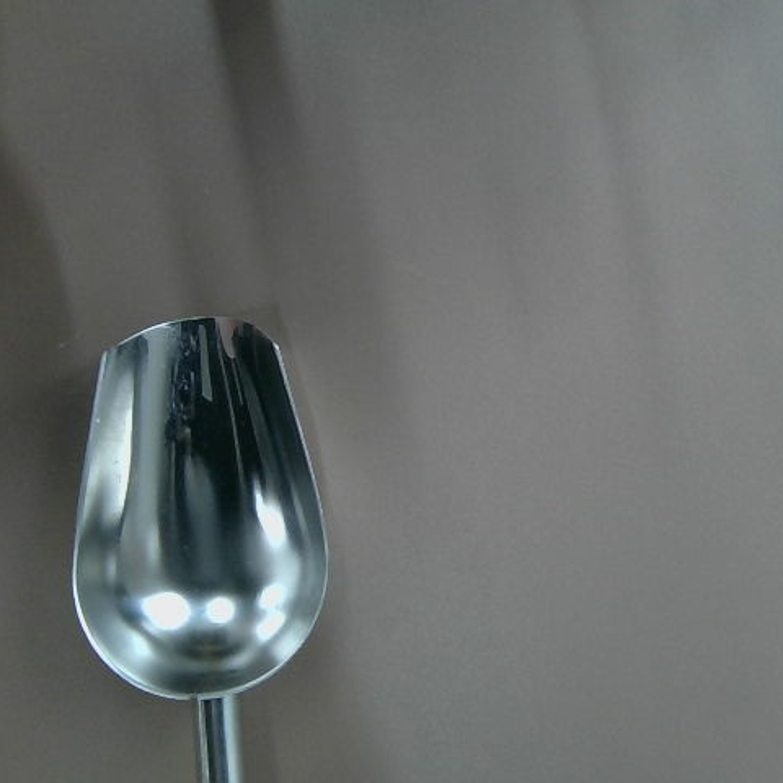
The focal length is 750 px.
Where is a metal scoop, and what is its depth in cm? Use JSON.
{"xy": [198, 504], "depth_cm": 29.4}
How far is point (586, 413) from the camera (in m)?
0.331
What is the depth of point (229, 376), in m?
0.302
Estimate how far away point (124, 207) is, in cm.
31.3
